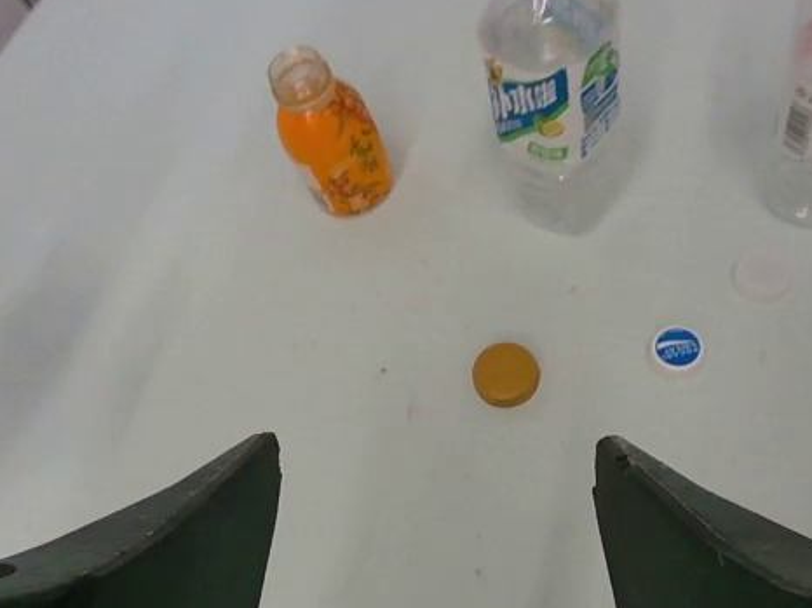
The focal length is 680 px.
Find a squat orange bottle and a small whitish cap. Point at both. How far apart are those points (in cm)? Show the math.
Squat orange bottle: pixel (324, 126), depth: about 44.1 cm
Small whitish cap: pixel (764, 274), depth: about 40.5 cm
Offset across the image: about 28.7 cm
Depth offset = 44.1 - 40.5 = 3.6 cm
Distance = sqrt(offset across the image^2 + depth offset^2) = sqrt(28.7^2 + 3.6^2) = 28.9 cm
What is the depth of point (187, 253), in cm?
53.9
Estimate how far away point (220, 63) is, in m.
0.645
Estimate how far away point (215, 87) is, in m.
0.628
